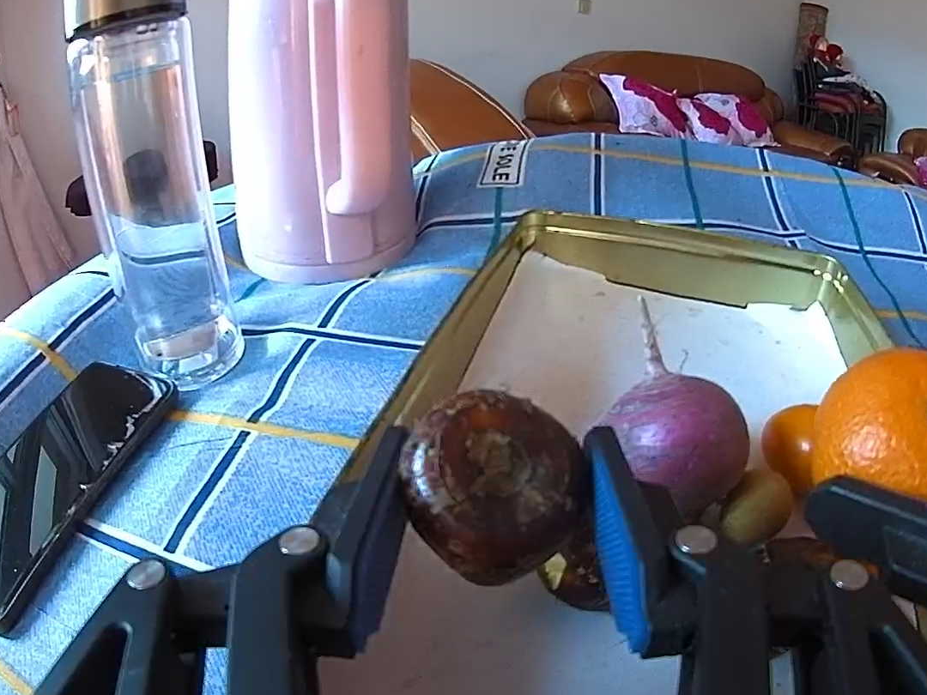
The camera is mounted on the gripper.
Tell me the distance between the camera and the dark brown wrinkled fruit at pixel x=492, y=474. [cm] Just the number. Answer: 9.8
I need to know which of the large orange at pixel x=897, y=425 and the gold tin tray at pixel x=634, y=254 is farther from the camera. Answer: gold tin tray
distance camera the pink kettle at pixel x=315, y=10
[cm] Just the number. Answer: 24.2
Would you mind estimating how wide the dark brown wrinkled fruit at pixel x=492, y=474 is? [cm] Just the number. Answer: 3.8
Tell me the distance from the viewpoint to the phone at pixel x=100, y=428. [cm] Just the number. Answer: 19.0
